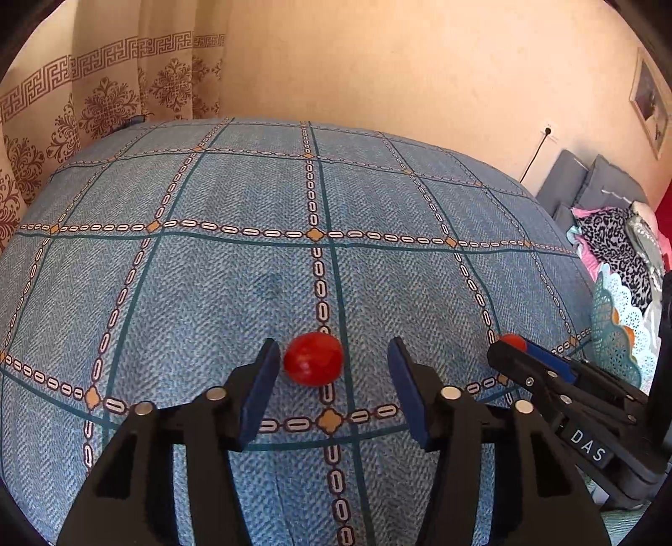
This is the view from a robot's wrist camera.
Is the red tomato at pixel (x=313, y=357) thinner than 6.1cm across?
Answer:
yes
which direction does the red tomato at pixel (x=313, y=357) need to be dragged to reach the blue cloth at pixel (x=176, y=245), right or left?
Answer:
left
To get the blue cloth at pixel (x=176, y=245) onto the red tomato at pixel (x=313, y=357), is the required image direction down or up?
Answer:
down
